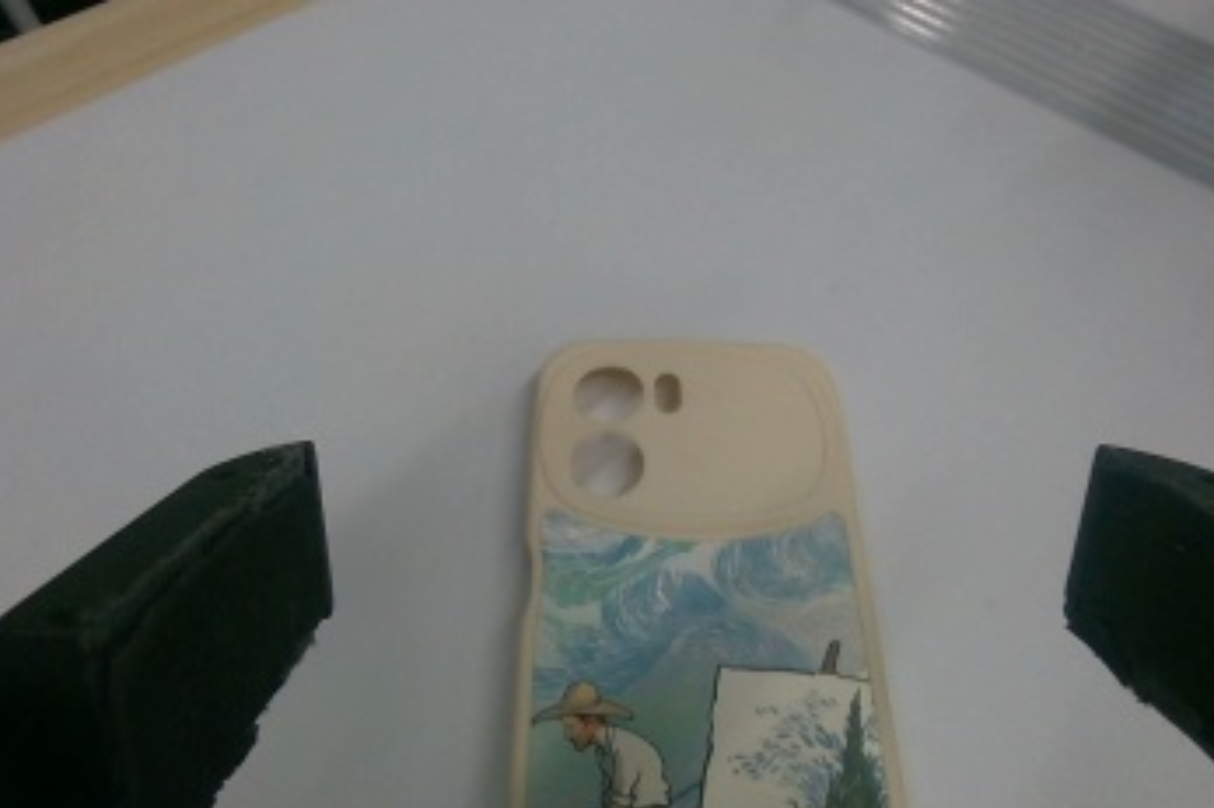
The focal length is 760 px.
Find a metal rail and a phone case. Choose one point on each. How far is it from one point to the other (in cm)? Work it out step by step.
Metal rail: pixel (1152, 85), depth ≈ 30.9 cm
Phone case: pixel (687, 578), depth ≈ 18.1 cm
Gap in the image plane ≈ 26.6 cm
Depth gap = 30.9 − 18.1 = 12.8 cm
Straight-line distance = √(gap in the image plane² + depth gap²) = √(26.6² + 12.8²) = 29.5 cm
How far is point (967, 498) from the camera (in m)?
0.208
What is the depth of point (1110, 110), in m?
0.299
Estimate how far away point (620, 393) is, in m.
0.212
